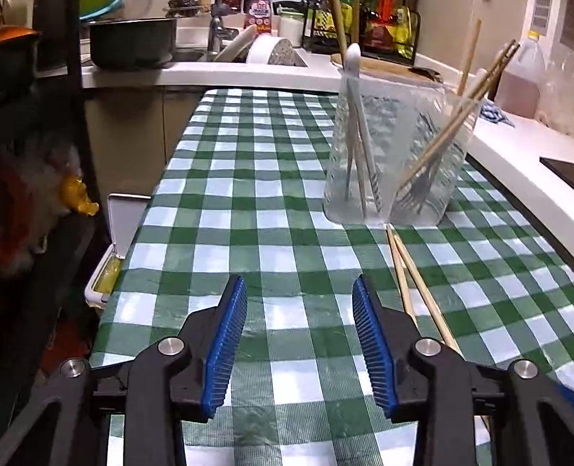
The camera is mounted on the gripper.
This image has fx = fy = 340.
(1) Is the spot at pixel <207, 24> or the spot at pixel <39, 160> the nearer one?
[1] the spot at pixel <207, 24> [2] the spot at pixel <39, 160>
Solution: [2]
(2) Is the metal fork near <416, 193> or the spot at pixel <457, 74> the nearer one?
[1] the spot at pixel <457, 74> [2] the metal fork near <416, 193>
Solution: [2]
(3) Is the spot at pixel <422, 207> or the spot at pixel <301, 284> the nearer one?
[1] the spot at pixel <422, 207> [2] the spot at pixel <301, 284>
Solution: [2]
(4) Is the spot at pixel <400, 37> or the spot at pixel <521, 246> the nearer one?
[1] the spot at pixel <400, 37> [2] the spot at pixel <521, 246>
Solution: [2]
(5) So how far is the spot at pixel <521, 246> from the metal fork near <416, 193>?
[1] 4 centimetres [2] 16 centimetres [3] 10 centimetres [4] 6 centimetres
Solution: [2]
